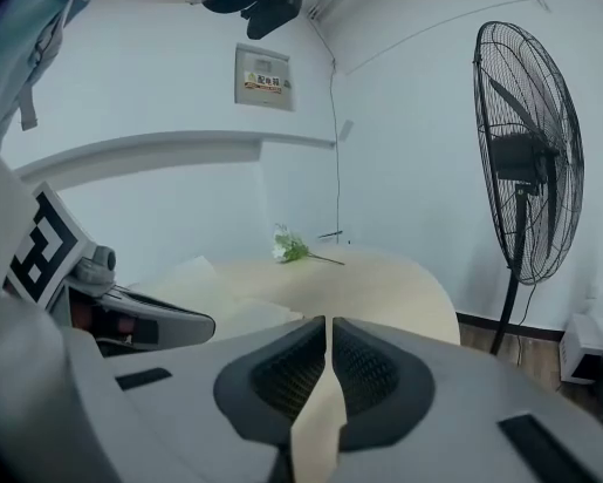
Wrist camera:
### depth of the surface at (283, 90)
Approximately 1154 millimetres

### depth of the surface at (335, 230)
Approximately 1625 millimetres

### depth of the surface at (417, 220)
Approximately 1112 millimetres

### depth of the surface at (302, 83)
Approximately 1201 millimetres

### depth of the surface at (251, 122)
Approximately 1032 millimetres

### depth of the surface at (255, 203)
Approximately 1287 millimetres

